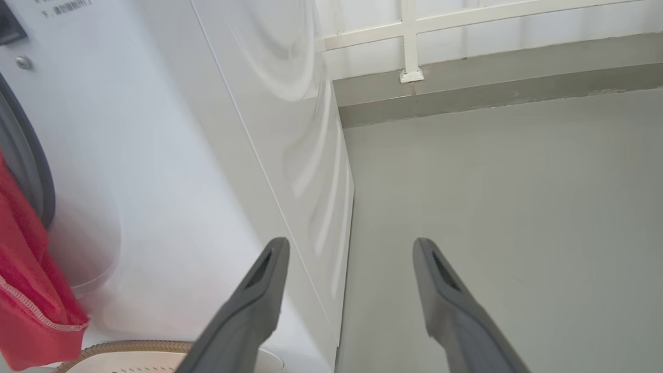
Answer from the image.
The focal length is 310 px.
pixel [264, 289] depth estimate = 7.5 cm
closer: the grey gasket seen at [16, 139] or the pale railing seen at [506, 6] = the grey gasket
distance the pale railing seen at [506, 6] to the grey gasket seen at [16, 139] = 101.4 cm
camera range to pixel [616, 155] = 60.0 cm
